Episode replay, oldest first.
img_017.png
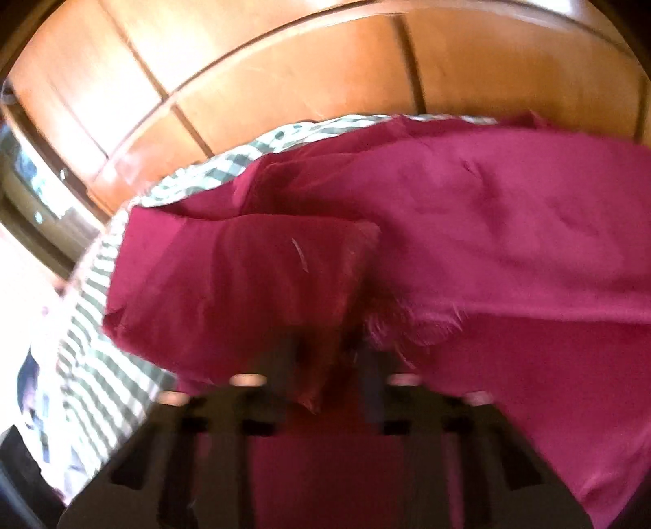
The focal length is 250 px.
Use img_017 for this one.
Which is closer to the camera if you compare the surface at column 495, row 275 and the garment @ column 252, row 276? surface at column 495, row 275
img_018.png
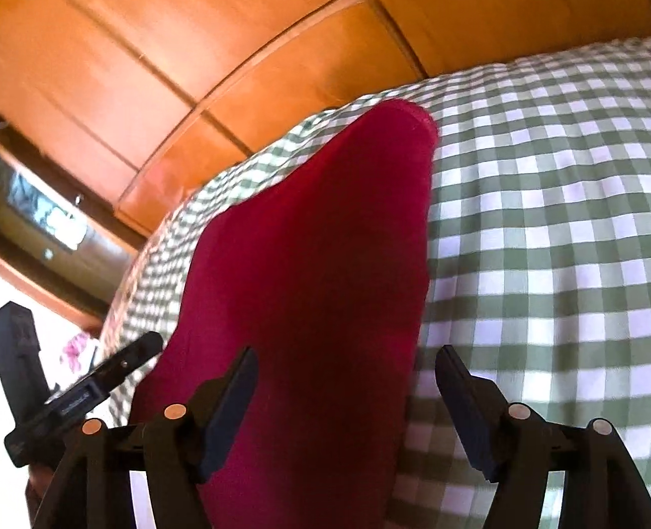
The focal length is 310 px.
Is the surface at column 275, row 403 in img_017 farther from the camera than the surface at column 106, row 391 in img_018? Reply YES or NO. NO.
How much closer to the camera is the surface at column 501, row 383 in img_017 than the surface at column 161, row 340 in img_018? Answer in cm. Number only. 14.4
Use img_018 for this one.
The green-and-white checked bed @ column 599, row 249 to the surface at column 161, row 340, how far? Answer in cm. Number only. 31.5
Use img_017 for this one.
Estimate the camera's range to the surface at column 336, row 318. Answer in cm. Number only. 11.7
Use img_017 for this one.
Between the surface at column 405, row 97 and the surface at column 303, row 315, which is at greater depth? surface at column 405, row 97
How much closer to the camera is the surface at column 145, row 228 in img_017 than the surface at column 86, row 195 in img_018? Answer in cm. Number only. 118.2
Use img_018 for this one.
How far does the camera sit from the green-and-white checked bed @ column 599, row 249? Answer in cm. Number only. 12.0
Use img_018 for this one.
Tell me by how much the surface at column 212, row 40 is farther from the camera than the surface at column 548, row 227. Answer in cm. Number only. 23.9
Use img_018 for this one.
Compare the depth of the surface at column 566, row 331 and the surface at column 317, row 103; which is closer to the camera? surface at column 566, row 331
